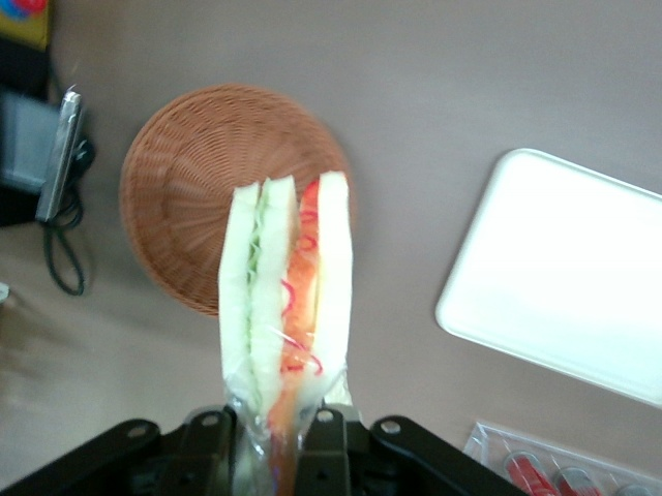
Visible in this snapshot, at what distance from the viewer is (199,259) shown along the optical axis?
56.0cm

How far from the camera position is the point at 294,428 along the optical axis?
0.114 m

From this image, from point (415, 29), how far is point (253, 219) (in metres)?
0.451

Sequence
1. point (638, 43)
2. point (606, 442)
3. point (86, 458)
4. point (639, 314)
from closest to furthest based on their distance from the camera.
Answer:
point (86, 458)
point (638, 43)
point (639, 314)
point (606, 442)

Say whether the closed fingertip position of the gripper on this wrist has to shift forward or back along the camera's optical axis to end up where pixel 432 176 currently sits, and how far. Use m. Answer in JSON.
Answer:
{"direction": "forward", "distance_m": 0.361}

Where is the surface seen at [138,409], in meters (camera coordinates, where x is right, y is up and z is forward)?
(-0.314, -0.251, 0.639)

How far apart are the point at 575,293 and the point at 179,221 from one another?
1.808 feet

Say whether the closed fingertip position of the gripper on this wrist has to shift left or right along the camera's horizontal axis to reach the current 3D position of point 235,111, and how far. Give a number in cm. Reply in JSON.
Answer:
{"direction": "left", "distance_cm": 10.9}

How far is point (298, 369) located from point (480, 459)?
24.32 inches

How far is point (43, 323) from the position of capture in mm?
615

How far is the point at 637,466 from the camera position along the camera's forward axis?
599 millimetres

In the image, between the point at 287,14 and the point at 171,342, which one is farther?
the point at 171,342

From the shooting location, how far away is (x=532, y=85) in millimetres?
491

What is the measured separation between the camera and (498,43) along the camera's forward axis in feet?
1.587

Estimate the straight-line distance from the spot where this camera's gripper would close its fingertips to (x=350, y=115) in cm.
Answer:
42.0

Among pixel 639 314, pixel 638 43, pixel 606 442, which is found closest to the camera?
pixel 638 43

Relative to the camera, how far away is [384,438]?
0.111 meters

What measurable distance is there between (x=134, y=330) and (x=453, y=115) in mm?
549

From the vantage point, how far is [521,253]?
537 mm

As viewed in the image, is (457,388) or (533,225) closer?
(533,225)

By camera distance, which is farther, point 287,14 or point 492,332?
point 492,332

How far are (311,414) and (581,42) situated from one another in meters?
0.557

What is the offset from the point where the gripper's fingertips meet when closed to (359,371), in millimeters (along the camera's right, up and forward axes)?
(50, -123, 433)

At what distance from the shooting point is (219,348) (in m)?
0.605

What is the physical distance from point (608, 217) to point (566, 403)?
0.904 feet

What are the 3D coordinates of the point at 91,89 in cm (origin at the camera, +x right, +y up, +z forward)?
(-32.1, 21.8, 52.8)

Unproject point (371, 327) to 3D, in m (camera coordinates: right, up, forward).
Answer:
(0.055, -0.106, 0.578)
